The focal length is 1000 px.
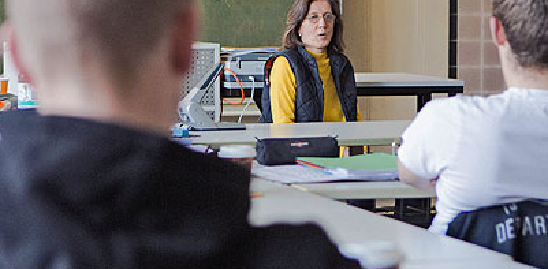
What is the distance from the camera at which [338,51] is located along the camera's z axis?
449cm

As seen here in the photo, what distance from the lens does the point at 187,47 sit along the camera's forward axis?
2.55 ft

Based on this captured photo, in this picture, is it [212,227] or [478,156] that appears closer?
[212,227]

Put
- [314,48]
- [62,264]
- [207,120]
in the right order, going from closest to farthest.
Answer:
[62,264]
[207,120]
[314,48]

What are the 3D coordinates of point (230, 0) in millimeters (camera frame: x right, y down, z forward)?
(-268, -822, 6145)

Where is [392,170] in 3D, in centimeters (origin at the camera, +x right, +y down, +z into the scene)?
(31, 9, 265)

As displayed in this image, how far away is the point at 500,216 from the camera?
5.62ft

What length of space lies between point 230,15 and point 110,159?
551 cm

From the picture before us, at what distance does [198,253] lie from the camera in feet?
2.32

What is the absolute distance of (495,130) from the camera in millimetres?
1717

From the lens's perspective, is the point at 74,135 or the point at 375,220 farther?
the point at 375,220

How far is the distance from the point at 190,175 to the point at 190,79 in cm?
306

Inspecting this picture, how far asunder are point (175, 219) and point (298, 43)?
3795mm

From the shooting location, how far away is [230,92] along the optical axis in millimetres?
6063

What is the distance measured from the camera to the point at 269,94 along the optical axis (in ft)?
14.5

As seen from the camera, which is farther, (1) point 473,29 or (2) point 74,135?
(1) point 473,29

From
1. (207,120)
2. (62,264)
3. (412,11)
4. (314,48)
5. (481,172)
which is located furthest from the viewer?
(412,11)

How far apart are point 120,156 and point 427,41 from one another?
589 cm

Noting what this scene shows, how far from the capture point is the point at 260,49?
5858 millimetres

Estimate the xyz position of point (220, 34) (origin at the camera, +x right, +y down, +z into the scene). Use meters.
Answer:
(-0.33, -0.61, 6.15)

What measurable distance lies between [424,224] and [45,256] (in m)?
2.24

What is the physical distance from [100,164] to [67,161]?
22 mm

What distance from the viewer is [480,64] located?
659cm
